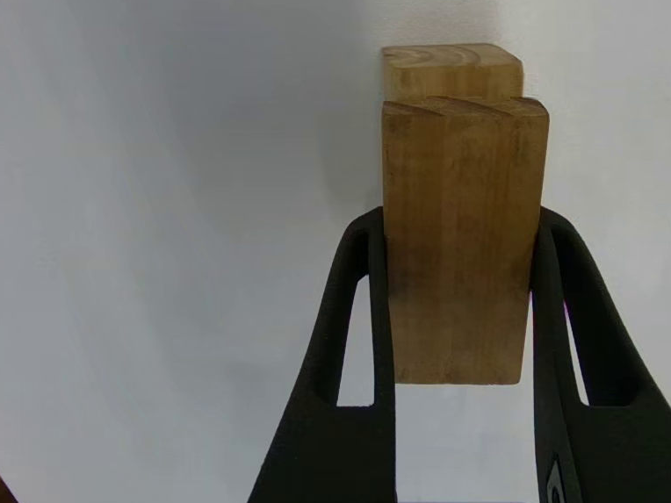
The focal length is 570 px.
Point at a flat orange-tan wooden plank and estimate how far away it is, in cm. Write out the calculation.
Position in the image: (462, 240)
Edges: (387, 239), (533, 241)
Size in pixels = sqrt((533 - 387)**2 + (241 - 239)**2) = 146 px
Real size ~ 3.3 cm
Distance from the camera = focal length * real size / size in pixels = 570 * 3.3 / 146 = 12.9 cm
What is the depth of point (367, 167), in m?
0.197
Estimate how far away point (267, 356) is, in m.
0.225
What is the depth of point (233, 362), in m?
0.224
